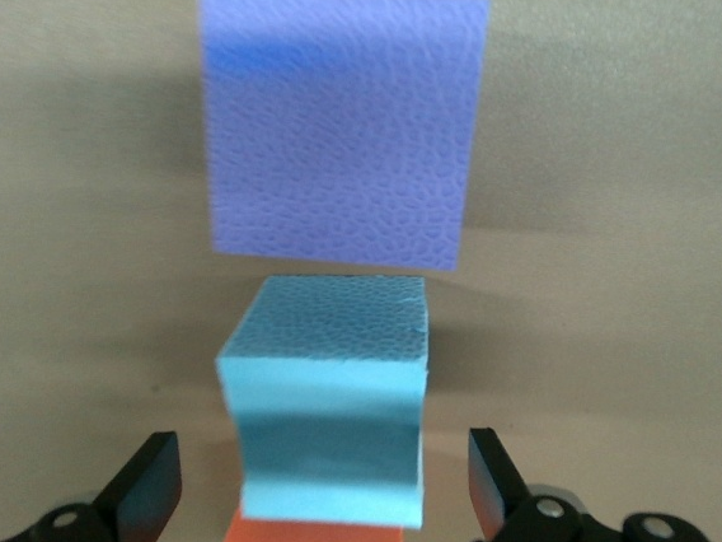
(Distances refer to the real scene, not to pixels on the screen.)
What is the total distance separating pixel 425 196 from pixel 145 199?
0.107 meters

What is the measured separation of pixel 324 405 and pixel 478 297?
7.6cm

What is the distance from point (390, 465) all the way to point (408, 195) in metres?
0.090

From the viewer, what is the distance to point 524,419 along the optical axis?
210mm

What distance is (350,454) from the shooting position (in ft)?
0.506

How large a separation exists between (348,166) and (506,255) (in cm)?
6.6

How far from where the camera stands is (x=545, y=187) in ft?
0.560

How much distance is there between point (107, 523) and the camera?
11.2 cm

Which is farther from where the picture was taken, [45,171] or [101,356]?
[101,356]

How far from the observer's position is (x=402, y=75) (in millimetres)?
161

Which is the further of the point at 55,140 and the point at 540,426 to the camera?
the point at 540,426

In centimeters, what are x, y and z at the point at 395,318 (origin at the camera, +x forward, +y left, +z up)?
(16.1, -1.1, -1.5)

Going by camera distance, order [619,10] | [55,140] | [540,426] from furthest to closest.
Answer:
[540,426] > [55,140] > [619,10]

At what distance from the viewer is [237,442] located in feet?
0.760

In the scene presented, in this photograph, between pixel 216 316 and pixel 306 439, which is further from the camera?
pixel 216 316

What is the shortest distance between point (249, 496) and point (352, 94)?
140 millimetres

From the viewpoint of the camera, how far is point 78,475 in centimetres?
25.3

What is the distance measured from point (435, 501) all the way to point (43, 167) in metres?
0.222

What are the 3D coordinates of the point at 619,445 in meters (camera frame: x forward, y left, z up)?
(0.210, -0.110, -0.075)

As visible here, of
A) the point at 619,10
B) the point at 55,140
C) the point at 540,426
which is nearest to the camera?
the point at 619,10

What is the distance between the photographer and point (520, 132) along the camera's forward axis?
0.165 meters

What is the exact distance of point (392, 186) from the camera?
17.4cm

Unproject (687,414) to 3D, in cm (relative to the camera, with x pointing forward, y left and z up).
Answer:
(20.1, -13.3, -5.8)
